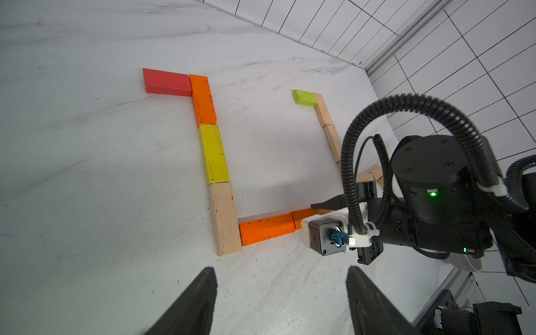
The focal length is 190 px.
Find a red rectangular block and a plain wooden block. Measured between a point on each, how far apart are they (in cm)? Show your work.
Red rectangular block: at (162, 83), depth: about 27.0 cm
Plain wooden block: at (220, 190), depth: about 26.0 cm
Difference across the image: about 16.7 cm
Depth difference = 27.0 - 26.0 = 1.0 cm
Total distance = sqrt(difference across the image^2 + depth difference^2) = sqrt(16.7^2 + 1.0^2) = 16.7 cm
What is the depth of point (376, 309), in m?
0.067
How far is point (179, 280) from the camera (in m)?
0.212
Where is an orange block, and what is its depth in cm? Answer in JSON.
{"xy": [201, 95], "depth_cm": 29.7}
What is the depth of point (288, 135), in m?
0.393
